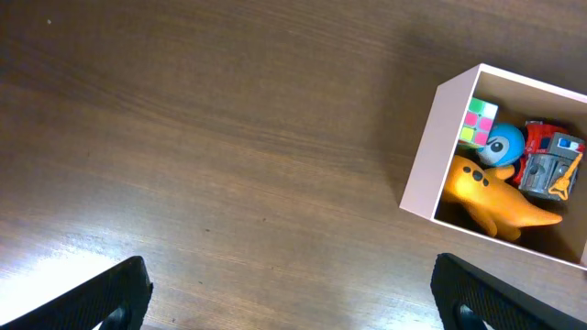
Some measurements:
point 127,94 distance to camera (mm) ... 437
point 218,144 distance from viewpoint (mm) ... 436
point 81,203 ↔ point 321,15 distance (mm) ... 450
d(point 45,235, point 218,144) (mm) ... 291
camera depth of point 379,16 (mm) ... 435
